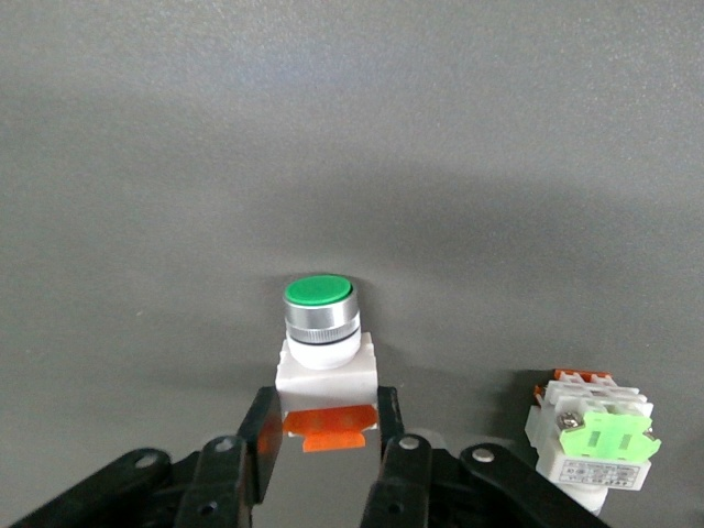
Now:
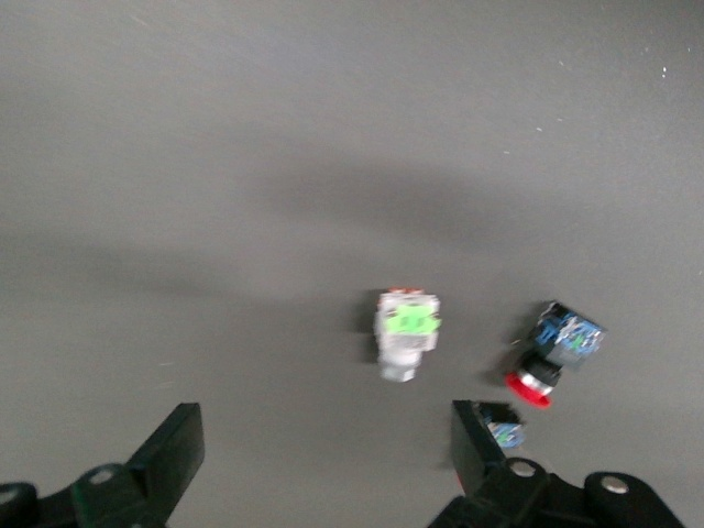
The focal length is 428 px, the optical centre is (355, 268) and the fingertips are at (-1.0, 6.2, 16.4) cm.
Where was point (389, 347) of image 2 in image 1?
[564, 479]
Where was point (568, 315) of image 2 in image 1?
out of view
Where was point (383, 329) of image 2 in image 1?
[554, 446]
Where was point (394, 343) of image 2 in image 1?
[572, 474]
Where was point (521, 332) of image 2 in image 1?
out of view
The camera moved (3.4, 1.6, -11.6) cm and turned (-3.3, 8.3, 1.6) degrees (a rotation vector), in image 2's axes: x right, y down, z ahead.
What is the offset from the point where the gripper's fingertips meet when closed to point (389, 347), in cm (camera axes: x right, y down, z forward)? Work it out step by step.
Match in image 1: (564, 479)
Lens distortion: small
Corrected for the turn = (564, 479) rotated by (3.3, -8.3, -1.6) degrees = (493, 434)
Parallax in x = 493 − 389 = 104 px
Pixels from centre = 493 − 355 = 138 px
Depth = (focal length × move right − pixels from centre × move ahead) ÷ parallax = (428 × 3.4 − 138 × (-11.6)) ÷ 104 = (1455.2 − (-1600.8)) ÷ 104 = 3056 ÷ 104 = 29.4 cm
Right of the camera = (x − centre x) × depth ÷ focal length = (389 − 355) × 29.4 ÷ 428 = 2.3 cm
Down from the camera = (y − centre y) × depth ÷ focal length = (347 − 268) × 29.4 ÷ 428 = 5.4 cm
Offset = (right, down, depth) − fingertips = (2.3, 5.4, 29.4) − (-1.0, 6.2, 16.4) = (3.3, -0.8, 13.0) cm
Is that point where the fingertips would close? no
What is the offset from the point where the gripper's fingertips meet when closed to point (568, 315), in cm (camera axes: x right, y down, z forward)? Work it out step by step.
Match in image 1: out of view, so can't triangulate
Depth ≈ 31.5 cm
Right of the camera = (x − centre x) × depth ÷ focal length = (568 − 355) × 31.5 ÷ 428 = 15.7 cm
Down from the camera = (y − centre y) × depth ÷ focal length = (315 − 268) × 31.5 ÷ 428 = 3.5 cm
Offset = (right, down, depth) − fingertips = (15.7, 3.5, 31.5) − (-1.0, 6.2, 16.4) = (16.7, -2.7, 15.1) cm
Is that point where the fingertips would close? no
